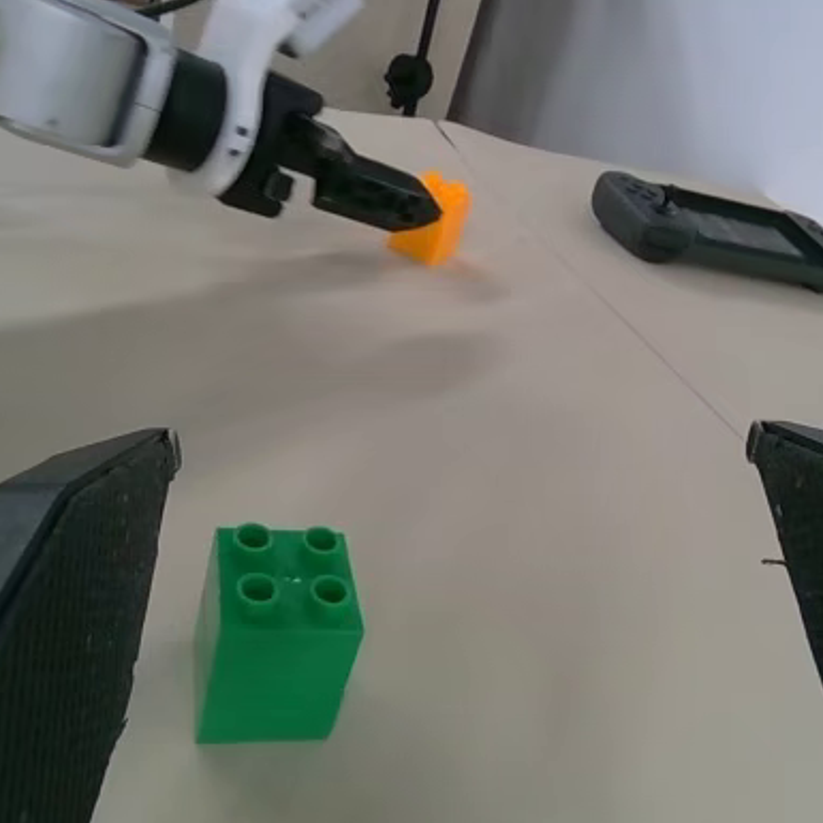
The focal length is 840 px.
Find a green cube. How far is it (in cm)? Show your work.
Pixel: (276, 631)
Endpoints: (278, 740), (283, 528)
Span in pixels = sqrt((283 - 278)**2 + (740 - 528)**2) = 212 px
Physical span ~ 4.9 cm
Distance = focal length * physical span / span in pixels = 840 * 4.9 / 212 = 19.4 cm
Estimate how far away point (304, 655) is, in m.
0.184
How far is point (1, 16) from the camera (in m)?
0.282
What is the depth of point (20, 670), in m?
0.062
